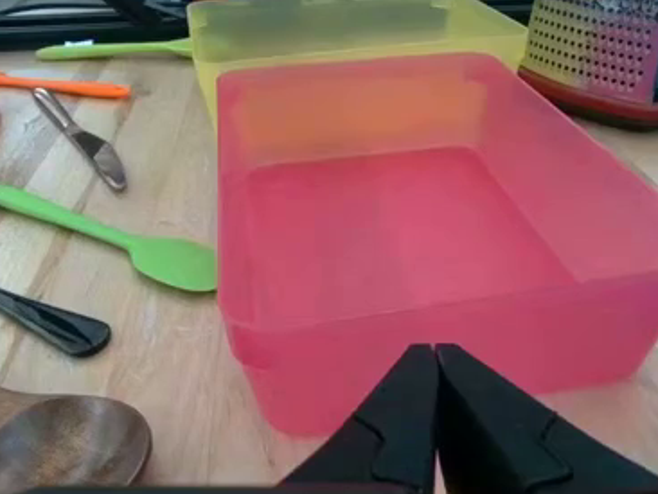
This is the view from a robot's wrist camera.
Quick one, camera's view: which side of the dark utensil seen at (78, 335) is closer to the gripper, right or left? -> right
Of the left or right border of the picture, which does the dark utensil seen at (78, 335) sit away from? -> right
